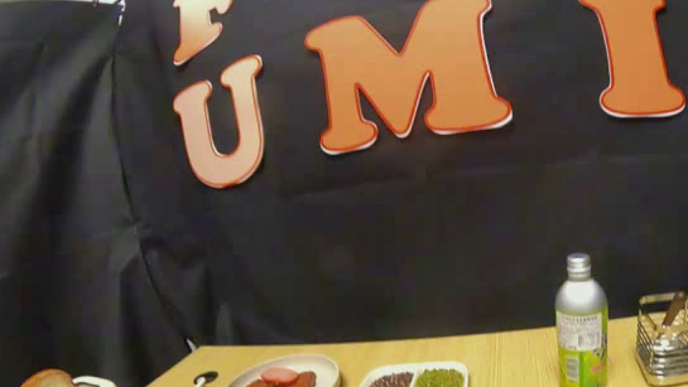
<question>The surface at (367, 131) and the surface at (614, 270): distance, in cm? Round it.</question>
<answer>54 cm</answer>
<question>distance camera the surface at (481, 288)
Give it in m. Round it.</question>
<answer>0.71 m</answer>
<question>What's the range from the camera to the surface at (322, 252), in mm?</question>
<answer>873 mm</answer>
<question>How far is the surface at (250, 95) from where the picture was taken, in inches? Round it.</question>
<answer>37 in</answer>
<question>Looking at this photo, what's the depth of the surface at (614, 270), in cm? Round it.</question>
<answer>60 cm</answer>
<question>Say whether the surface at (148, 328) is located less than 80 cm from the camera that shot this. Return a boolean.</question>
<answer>false</answer>
